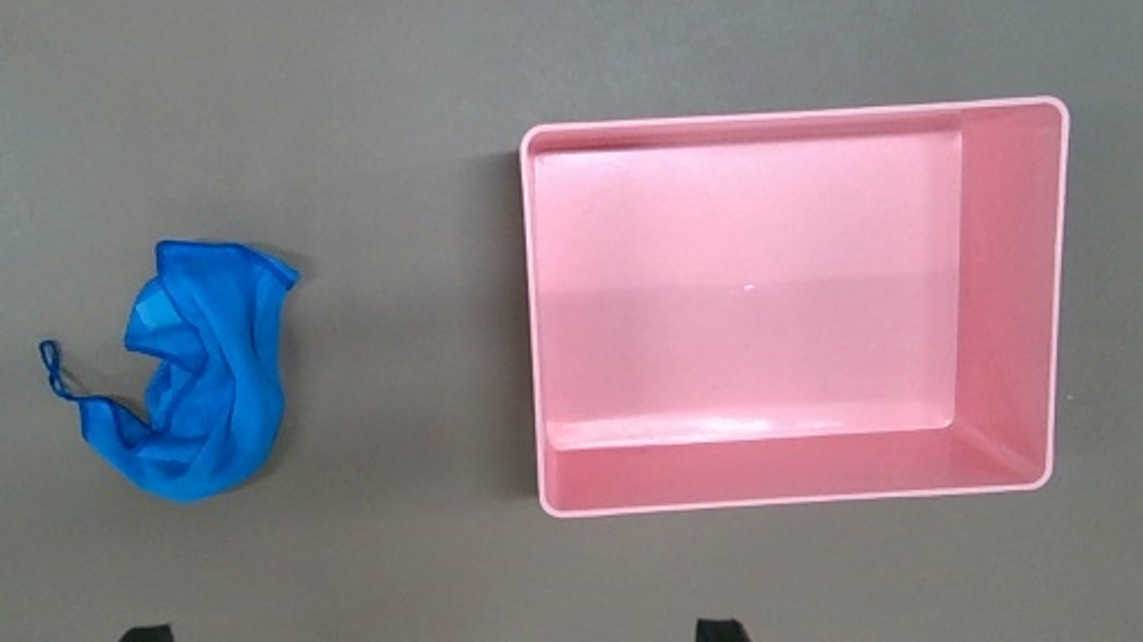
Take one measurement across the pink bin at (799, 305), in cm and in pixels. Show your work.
True size ≈ 33.4 cm
Edge pixels: (532, 321), (1057, 293)
Apparent size = √((1057 − 532)² + (321 − 293)²) = 526 px
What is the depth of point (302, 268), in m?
0.630
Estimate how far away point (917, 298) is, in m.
0.627
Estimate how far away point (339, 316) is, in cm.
63.5
